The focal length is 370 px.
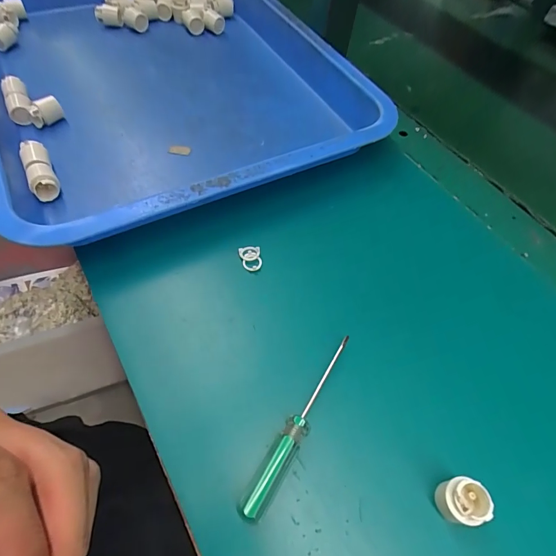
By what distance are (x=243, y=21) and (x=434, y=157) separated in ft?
1.045

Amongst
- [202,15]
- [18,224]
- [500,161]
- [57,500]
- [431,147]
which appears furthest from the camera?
[500,161]

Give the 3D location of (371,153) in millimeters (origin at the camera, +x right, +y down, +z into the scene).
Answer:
(89, -118, 353)

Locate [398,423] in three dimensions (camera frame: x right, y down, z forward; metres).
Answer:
(0.100, 0.121, 0.308)

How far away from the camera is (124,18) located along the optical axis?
0.460m

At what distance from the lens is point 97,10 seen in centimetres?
45.5

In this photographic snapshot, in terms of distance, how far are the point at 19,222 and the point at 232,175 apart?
145 mm

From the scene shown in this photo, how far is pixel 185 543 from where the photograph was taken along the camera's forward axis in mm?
255

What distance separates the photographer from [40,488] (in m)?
0.138

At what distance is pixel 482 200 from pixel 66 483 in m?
0.363

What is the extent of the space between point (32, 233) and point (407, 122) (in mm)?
355

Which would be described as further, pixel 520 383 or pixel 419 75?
pixel 419 75

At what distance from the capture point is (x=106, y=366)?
598mm

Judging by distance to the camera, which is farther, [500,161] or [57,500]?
[500,161]

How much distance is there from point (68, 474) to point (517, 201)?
1.288 ft

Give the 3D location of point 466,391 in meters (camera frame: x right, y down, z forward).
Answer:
(0.155, 0.094, 0.305)

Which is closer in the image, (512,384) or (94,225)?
(94,225)

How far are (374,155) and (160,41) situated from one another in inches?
11.61

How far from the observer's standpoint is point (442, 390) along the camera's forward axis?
1.020 feet

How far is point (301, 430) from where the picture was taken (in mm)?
213

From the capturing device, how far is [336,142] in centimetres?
30.6

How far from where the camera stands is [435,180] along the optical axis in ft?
1.153

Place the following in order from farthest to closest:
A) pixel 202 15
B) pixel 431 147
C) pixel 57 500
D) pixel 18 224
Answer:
pixel 202 15, pixel 431 147, pixel 18 224, pixel 57 500
